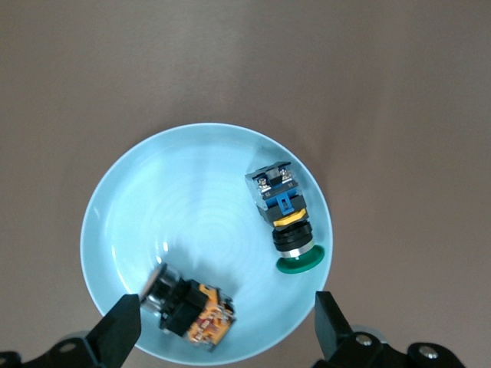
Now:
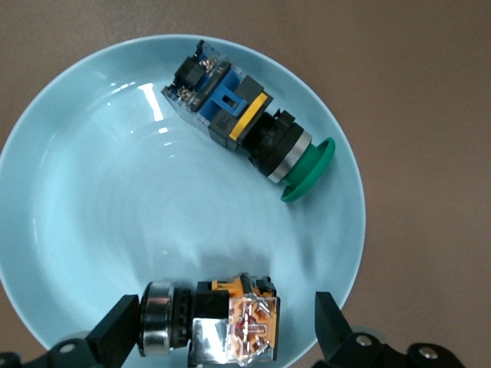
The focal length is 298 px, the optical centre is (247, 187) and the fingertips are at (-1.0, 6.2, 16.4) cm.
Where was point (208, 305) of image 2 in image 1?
[195, 298]
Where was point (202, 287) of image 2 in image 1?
[194, 284]
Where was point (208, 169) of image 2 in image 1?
[242, 221]
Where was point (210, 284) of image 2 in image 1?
[199, 285]
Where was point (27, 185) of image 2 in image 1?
[126, 171]
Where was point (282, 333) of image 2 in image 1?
[225, 340]
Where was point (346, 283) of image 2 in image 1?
[280, 333]
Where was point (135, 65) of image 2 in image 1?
[238, 138]
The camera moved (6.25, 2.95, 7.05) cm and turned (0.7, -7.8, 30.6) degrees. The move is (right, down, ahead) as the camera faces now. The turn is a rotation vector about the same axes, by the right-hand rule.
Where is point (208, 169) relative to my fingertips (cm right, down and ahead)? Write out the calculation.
In image 1: (242, 221)
Lens distortion: small
With the camera's turn undone = (242, 221) rotated by (-0.7, 7.8, -30.6) degrees = (300, 212)
Parallax in x = 300 − 208 = 92 px
Pixels from centre = 300 − 247 = 53 px
Depth = (focal length × move right − pixels from centre × move ahead) ÷ parallax = (298 × 6.25 − 53 × 7.05) ÷ 92 = (1862.5 − 373.65) ÷ 92 = 1488.85 ÷ 92 = 16.2 cm
Right of the camera = (x − centre x) × depth ÷ focal length = (208 − 247) × 16.2 ÷ 298 = -2.1 cm
Down from the camera = (y − centre y) × depth ÷ focal length = (169 − 187) × 16.2 ÷ 298 = -1.0 cm
Offset = (right, down, depth) − fingertips = (-2.1, -1.0, 16.2) − (-1.0, 6.2, 16.4) = (-1.1, -7.2, -0.2) cm
Between the fingers? no
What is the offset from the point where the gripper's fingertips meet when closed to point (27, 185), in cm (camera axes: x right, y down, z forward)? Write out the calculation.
In image 1: (126, 171)
Lens distortion: small
With the camera's turn undone = (126, 171) rotated by (-0.7, 7.8, -30.6) degrees = (178, 226)
Parallax in x = 178 − 27 = 151 px
Pixels from centre = 178 − 247 = -69 px
Depth = (focal length × move right − pixels from centre × move ahead) ÷ parallax = (298 × 6.25 − (-69) × 7.05) ÷ 151 = (1862.5 − (-486.45)) ÷ 151 = 2348.95 ÷ 151 = 15.6 cm
Right of the camera ≈ -11.7 cm
Down from the camera ≈ -0.1 cm
Offset = (right, down, depth) − fingertips = (-11.7, -0.1, 15.6) − (-1.0, 6.2, 16.4) = (-10.7, -6.3, -0.8) cm
Between the fingers? no
